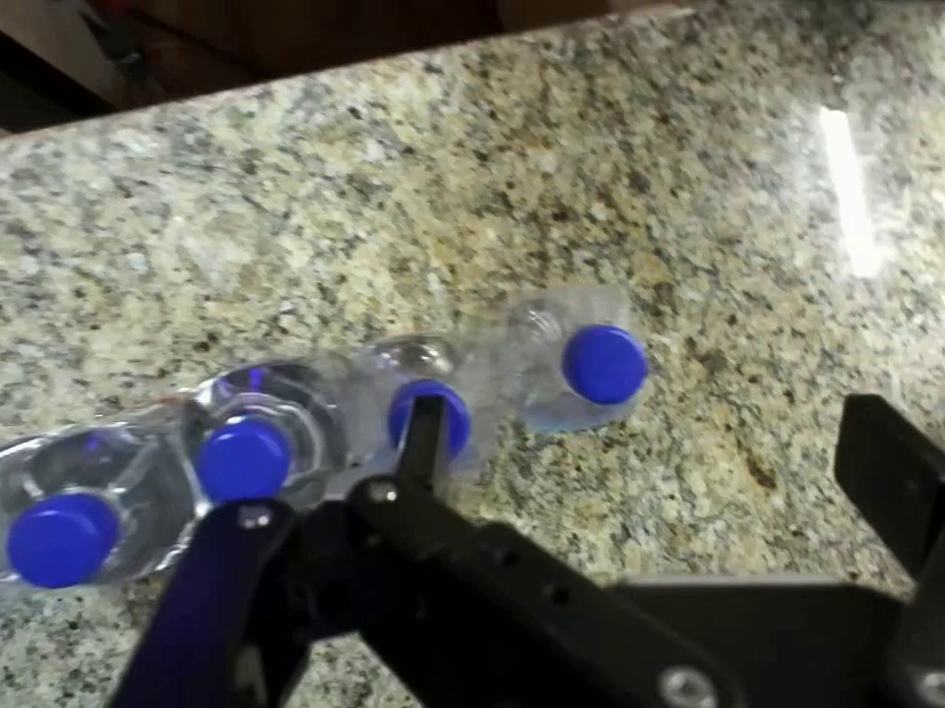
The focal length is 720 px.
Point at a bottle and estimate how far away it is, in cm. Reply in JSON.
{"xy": [572, 350], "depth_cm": 27.0}
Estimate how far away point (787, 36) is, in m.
0.466
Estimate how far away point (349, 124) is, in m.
0.424
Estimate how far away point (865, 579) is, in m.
0.498
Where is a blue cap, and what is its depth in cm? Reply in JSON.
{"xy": [64, 534], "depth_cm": 24.3}
